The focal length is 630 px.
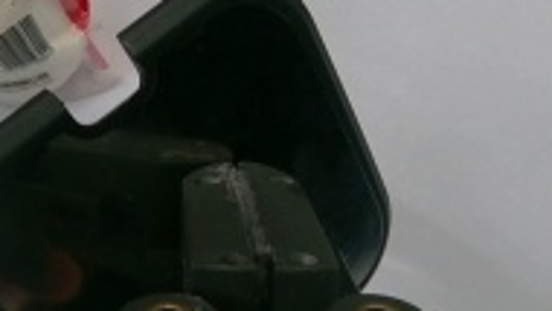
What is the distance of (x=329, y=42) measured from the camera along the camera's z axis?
305 mm

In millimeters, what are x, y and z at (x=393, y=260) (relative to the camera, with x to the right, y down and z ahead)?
(42, 38, 236)

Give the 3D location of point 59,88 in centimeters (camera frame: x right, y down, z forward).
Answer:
(-10.3, -3.2, 29.2)

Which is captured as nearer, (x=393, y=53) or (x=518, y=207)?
(x=518, y=207)

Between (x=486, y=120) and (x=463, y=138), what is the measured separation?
12 millimetres

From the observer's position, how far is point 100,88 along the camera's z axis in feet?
1.00

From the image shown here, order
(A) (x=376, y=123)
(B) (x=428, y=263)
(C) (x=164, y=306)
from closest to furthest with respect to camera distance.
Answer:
(C) (x=164, y=306), (B) (x=428, y=263), (A) (x=376, y=123)

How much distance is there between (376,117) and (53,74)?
0.14 meters

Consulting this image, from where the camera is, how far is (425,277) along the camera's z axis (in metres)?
0.23

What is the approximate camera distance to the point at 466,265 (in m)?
0.23

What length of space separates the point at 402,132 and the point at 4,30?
171 millimetres

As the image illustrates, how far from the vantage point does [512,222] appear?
240 mm

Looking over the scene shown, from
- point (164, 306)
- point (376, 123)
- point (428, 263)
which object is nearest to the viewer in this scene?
point (164, 306)

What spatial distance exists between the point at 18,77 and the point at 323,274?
23.4 centimetres

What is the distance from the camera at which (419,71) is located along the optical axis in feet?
0.94

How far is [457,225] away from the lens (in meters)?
0.24

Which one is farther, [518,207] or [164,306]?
[518,207]

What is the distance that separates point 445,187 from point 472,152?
1.9 cm

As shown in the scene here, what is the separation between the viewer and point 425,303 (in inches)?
8.86

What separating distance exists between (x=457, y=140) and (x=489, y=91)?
28mm

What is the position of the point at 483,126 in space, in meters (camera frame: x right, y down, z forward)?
(0.081, -0.011, 0.266)

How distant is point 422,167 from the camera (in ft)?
0.85
